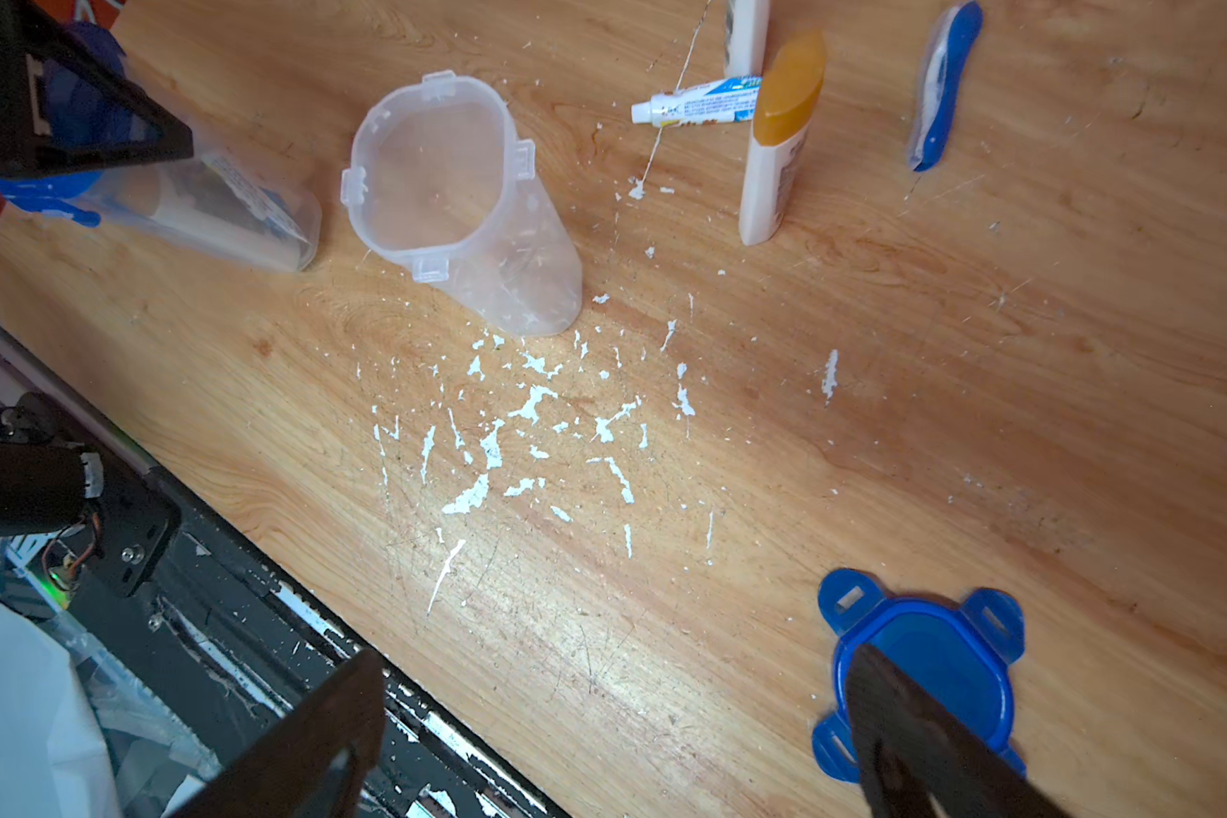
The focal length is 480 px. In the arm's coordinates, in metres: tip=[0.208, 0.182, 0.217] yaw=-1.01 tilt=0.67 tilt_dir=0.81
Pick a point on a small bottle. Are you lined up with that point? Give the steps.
Small bottle: at (788, 92)
Where the gripper would land if it went straight down: (682, 553)
Error right in the image ≈ 0.055 m
Error up in the image ≈ 0.187 m
Image right, in the arm's axes = (cos(yaw), sin(yaw)) = (cos(-1.01), sin(-1.01)) = (0.532, -0.847)
Image up, in the arm's axes = (-sin(yaw), cos(yaw)) = (0.847, 0.532)
Move = error right * image right + error up * image up = 0.055 * (0.532, -0.847) + 0.187 * (0.847, 0.532) = (0.188, 0.053) m
Goal = tip + move = (0.208, 0.182) + (0.188, 0.053) = (0.396, 0.235) m
Length of the move = sqrt(0.188^2 + 0.053^2) = 0.195 m
Lined up (within 0.02 m)? 0.195 >= 0.02, so no
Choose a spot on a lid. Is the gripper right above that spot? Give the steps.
Lid: at (953, 646)
Where the gripper would land if it went straight down: (682, 553)
Error right in the image ≈ 0.143 m
Error up in the image ≈ -0.040 m
Image right, in the arm's axes = (cos(yaw), sin(yaw)) = (cos(-1.01), sin(-1.01)) = (0.532, -0.847)
Image up, in the arm's axes = (-sin(yaw), cos(yaw)) = (0.847, 0.532)
Move = error right * image right + error up * image up = 0.143 * (0.532, -0.847) + (-0.040) * (0.847, 0.532) = (0.042, -0.142) m
Goal = tip + move = (0.208, 0.182) + (0.042, -0.142) = (0.250, 0.040) m
Length of the move = sqrt(0.042^2 + (-0.142)^2) = 0.148 m
Lined up (within 0.02 m)? 0.148 >= 0.02, so no
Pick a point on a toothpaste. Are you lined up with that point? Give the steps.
Toothpaste: at (713, 102)
Where the gripper would land if it went straight down: (682, 553)
Error right in the image ≈ 0.026 m
Error up in the image ≈ 0.273 m
Image right, in the arm's axes = (cos(yaw), sin(yaw)) = (cos(-1.01), sin(-1.01)) = (0.532, -0.847)
Image up, in the arm's axes = (-sin(yaw), cos(yaw)) = (0.847, 0.532)
Move = error right * image right + error up * image up = 0.026 * (0.532, -0.847) + 0.273 * (0.847, 0.532) = (0.245, 0.123) m
Goal = tip + move = (0.208, 0.182) + (0.245, 0.123) = (0.453, 0.305) m
Length of the move = sqrt(0.245^2 + 0.123^2) = 0.274 m
Lined up (within 0.02 m)? 0.274 >= 0.02, so no
